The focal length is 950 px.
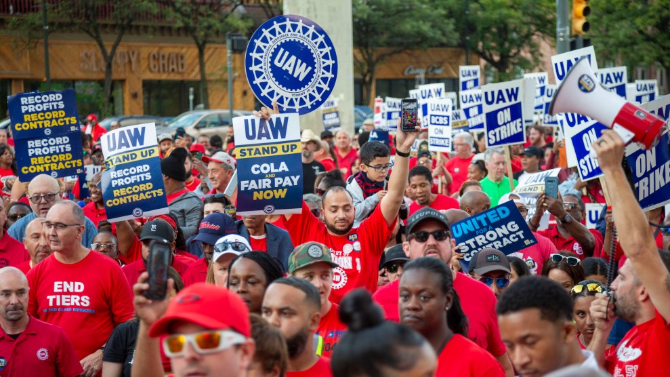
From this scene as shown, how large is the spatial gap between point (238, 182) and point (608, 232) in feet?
10.9

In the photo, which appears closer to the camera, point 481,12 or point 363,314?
point 363,314

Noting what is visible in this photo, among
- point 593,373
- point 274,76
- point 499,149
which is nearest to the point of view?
point 593,373

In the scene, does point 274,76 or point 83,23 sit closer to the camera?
point 274,76

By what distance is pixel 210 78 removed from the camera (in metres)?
46.6

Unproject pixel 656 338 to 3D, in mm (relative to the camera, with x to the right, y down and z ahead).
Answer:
(1557, 727, 4586)

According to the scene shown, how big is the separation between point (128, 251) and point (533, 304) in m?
5.11

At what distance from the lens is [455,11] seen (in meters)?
53.2

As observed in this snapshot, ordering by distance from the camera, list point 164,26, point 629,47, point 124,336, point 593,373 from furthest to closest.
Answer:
point 164,26
point 629,47
point 124,336
point 593,373

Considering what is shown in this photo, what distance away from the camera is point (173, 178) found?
10.3m

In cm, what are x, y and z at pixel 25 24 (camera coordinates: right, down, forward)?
(-1249, -663, 3816)

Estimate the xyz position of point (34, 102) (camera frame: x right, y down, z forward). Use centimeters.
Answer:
(-339, -97, 1067)

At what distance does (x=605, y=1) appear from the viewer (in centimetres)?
3638

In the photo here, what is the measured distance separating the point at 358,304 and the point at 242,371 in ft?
1.72

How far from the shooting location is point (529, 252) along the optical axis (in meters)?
8.25

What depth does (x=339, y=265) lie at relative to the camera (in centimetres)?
681

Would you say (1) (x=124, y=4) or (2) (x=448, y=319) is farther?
(1) (x=124, y=4)

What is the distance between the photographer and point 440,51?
5800 cm

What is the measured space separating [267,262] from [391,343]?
2.25 metres

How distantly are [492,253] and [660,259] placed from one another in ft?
7.89

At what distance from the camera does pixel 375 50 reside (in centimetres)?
5278

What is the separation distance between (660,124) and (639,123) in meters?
0.10

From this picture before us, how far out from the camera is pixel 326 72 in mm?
8344
